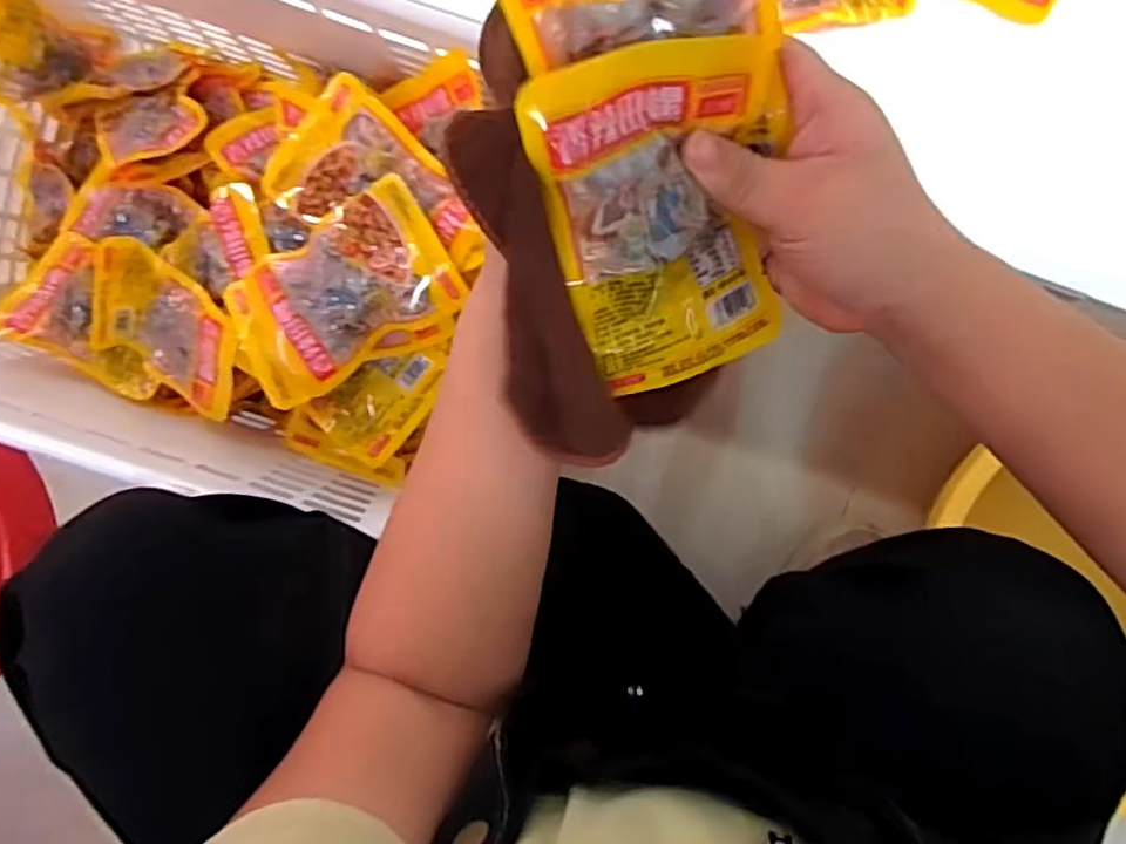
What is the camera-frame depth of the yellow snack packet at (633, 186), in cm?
27.0
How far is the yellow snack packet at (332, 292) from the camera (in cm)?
45.5
